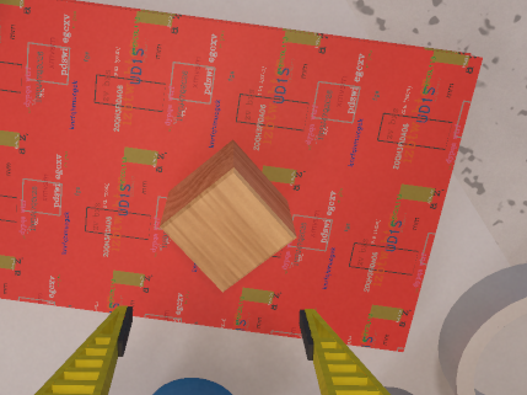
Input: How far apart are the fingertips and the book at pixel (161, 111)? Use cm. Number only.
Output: 11.7
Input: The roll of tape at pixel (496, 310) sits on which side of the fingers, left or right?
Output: right
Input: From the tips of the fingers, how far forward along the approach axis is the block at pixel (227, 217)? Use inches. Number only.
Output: 2.9
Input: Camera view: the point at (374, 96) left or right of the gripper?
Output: right
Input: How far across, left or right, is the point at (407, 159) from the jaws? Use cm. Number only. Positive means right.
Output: +8.5
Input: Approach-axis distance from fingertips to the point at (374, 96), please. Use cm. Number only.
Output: 10.9
